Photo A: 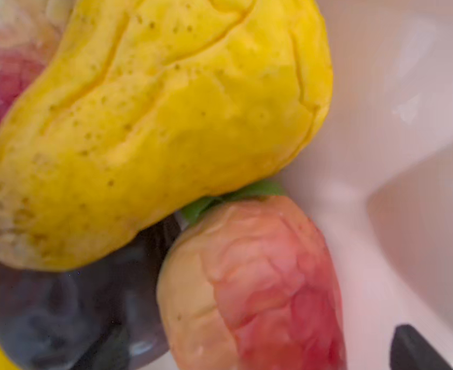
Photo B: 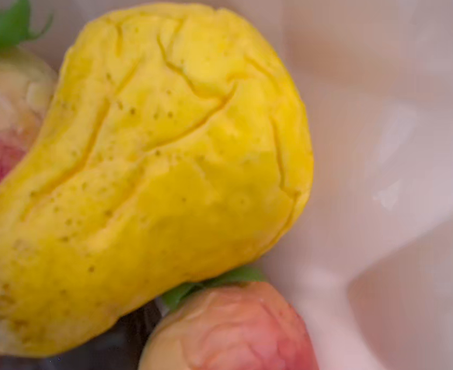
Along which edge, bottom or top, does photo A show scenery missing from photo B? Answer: Bottom.
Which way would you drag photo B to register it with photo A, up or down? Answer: Up.
